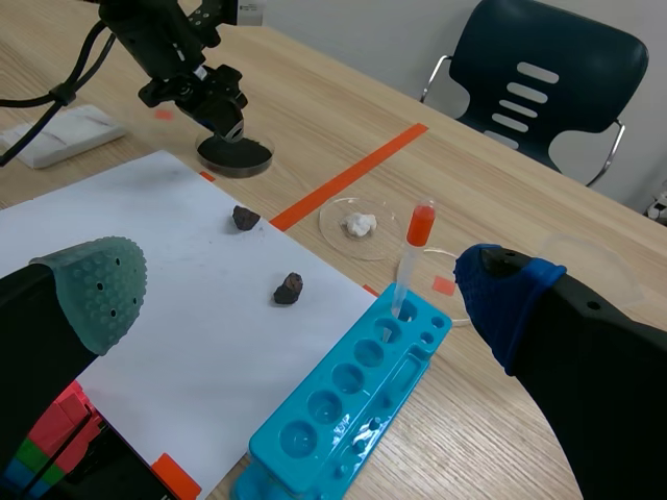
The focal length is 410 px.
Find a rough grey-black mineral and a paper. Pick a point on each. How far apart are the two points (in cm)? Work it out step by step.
Rough grey-black mineral: pixel (288, 292), depth ≈ 33.9 cm
Paper: pixel (212, 356), depth ≈ 30.6 cm
Offset across the image ≈ 7.0 cm
Depth offset = 33.9 − 30.6 = 3.3 cm
Distance = √(offset across the image² + depth offset²) = √(7.0² + 3.3²) = 7.7 cm
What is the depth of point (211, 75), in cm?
36.8
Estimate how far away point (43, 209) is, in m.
0.37
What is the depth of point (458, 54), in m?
1.11
